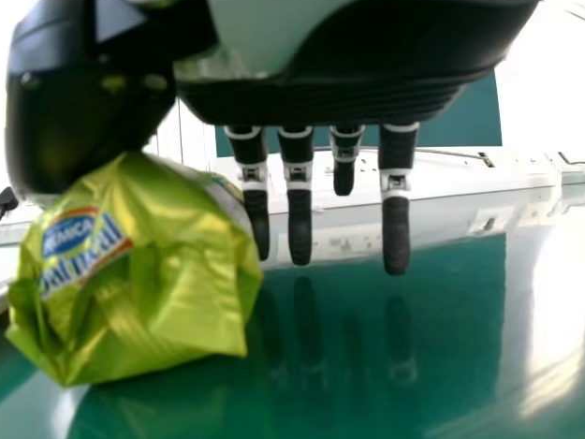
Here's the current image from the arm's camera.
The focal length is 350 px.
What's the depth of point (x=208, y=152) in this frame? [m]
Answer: Around 0.589 m
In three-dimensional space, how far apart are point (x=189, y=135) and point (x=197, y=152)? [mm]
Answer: Around 33 mm
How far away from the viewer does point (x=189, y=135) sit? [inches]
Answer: Around 23.0 in
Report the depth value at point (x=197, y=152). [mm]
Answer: Around 586 mm
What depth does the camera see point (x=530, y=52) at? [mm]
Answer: Around 707 mm
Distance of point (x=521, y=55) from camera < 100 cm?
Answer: Yes
